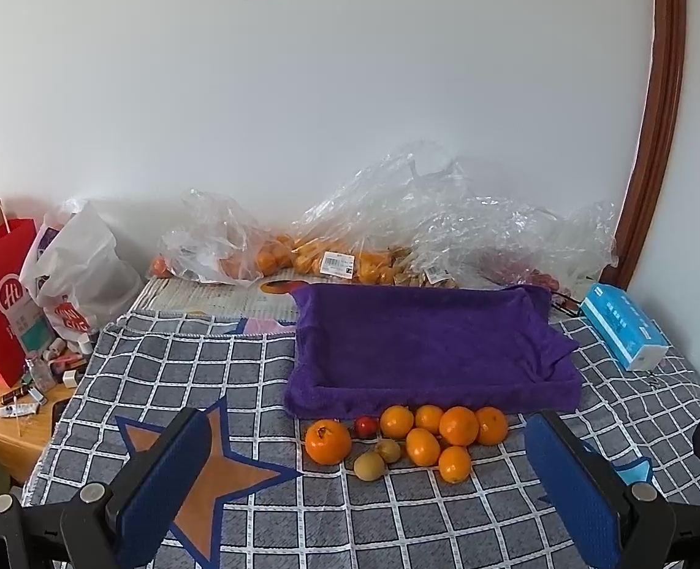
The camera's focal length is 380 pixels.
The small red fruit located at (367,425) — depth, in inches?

13.7

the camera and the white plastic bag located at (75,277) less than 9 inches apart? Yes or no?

No

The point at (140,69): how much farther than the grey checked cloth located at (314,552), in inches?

10.7

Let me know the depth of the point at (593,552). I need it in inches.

2.1

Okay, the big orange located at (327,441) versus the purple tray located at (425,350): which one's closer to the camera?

big orange

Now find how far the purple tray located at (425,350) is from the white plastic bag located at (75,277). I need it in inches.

22.6

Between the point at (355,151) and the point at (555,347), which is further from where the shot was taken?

point at (355,151)

